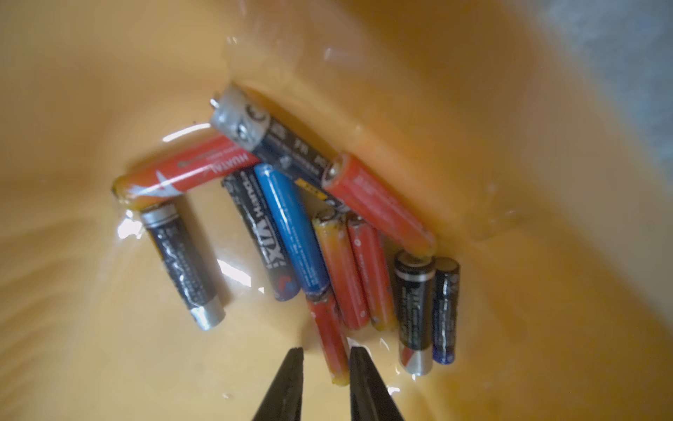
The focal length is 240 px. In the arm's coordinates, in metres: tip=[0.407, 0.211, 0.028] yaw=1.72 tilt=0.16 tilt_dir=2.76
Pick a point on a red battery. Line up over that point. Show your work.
Red battery: pixel (331, 339)
Spot straight below the gripper: (327, 358)
Gap right in the image ≈ 0.001 m
Gap up in the image ≈ 0.010 m
Image right, in the arm's axes = (cos(yaw), sin(yaw)) = (cos(1.72), sin(1.72)) = (-0.149, 0.989)
Image up, in the arm's axes = (-sin(yaw), cos(yaw)) = (-0.989, -0.149)
Move = gap right × image right + gap up × image up = 0.001 × (-0.149, 0.989) + 0.010 × (-0.989, -0.149) = (-0.010, -0.001) m
New position = tip + move = (0.407, 0.211) + (-0.010, -0.001) = (0.397, 0.210) m
Length of the move = √((-0.010)² + (-0.001)²) = 0.010 m
Lined up already (within 0.02 m)? 0.010 < 0.02, so yes
